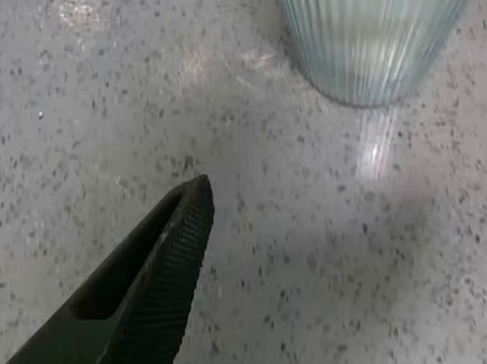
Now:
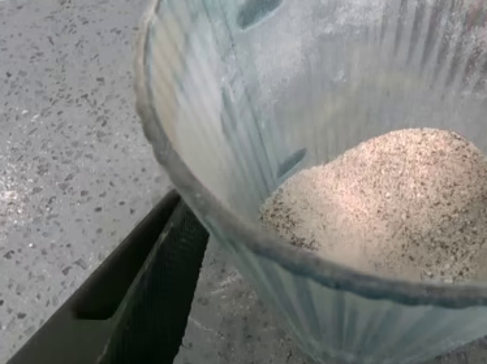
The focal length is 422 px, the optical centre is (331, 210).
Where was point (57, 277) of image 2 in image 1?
[142, 64]
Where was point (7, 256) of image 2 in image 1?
[100, 53]
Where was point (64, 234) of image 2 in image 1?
[137, 34]
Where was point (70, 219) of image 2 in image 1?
[138, 22]
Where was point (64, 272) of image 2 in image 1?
[145, 60]
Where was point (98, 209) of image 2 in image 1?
[157, 14]
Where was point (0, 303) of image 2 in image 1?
[107, 85]
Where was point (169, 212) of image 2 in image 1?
on the gripper
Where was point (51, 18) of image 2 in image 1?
out of view
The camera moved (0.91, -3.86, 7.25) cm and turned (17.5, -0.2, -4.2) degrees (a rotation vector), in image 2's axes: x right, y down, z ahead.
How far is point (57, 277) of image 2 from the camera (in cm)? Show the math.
Same point in image 1: (142, 64)
Lens distortion: small
Without the rotation = (142, 64) rotated by (-17.5, 0.2, 4.2) degrees = (161, 186)
Shift in x = 161 - 57 = 104 px
Pixels from centre = 161 - 331 = -170 px
Depth = (focal length * move right - pixels from centre * move ahead) / shift = (422 * 0.91 - (-170) * 7.25) / 104 = (384.02 - (-1232.5)) / 104 = 1616.52 / 104 = 15.5 cm
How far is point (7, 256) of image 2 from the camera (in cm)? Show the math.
Same point in image 1: (100, 53)
Lens distortion: too large to triangulate
Depth: about 15.9 cm
